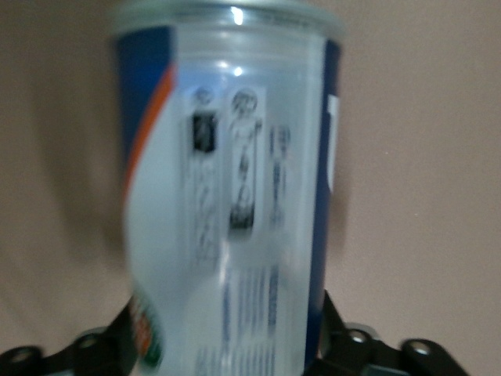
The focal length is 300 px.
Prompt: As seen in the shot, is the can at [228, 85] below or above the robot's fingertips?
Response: above

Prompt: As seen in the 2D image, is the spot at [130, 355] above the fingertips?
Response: no

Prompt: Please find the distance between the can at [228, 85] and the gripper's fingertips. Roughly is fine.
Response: 12 cm

